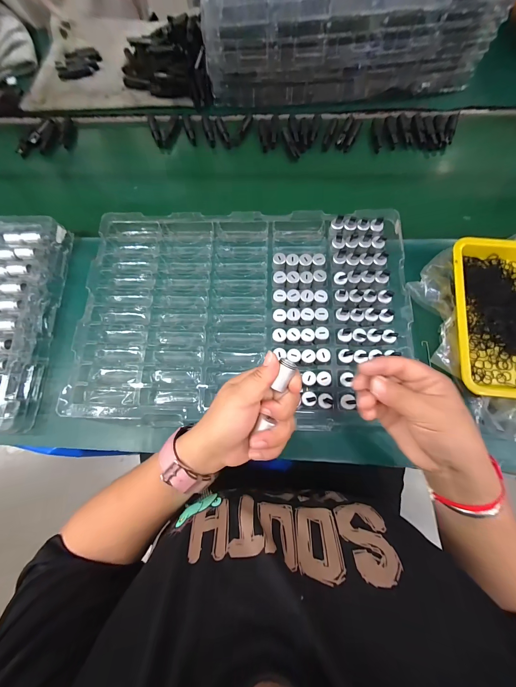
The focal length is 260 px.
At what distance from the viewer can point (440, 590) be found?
276mm

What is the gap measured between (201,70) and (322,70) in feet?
0.794

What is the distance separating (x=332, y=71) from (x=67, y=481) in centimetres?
212.6

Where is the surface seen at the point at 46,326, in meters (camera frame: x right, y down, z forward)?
(-0.325, -0.027, 0.396)

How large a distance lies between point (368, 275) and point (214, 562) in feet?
1.230

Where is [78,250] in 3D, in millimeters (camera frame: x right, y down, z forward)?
(-316, -163, 453)

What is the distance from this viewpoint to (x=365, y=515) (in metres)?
0.236

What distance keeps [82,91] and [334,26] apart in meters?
0.517

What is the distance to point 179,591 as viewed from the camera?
0.597 feet

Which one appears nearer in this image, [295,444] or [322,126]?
[295,444]

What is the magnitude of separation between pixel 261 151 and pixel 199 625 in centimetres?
66.8

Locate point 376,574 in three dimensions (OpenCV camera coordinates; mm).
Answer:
(89, 174, 194)

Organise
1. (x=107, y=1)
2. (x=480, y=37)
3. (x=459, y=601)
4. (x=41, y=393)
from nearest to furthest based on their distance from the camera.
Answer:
(x=459, y=601), (x=41, y=393), (x=480, y=37), (x=107, y=1)

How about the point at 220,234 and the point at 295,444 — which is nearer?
the point at 295,444

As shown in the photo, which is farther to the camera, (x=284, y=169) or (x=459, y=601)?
(x=284, y=169)

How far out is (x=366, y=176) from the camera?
20.82 inches

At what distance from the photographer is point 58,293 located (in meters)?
0.416

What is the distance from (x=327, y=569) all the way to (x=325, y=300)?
0.982 ft

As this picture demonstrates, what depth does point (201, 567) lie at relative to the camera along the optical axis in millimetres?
196

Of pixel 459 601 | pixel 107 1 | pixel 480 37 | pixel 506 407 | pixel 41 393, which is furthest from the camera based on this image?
pixel 107 1

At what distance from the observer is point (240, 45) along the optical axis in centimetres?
44.2

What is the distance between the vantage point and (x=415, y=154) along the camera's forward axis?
49.7 centimetres

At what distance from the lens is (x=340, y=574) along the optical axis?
0.644 ft
